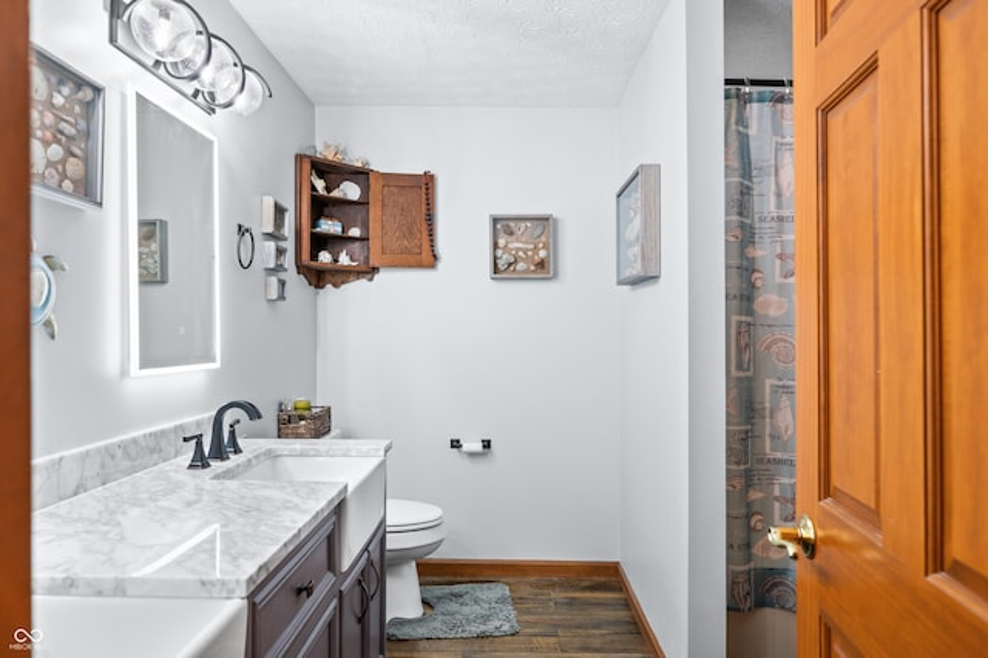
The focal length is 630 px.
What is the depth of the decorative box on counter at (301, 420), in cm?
274.2
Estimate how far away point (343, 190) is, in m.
3.227
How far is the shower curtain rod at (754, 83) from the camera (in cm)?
223.0
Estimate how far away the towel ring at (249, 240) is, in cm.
237.5
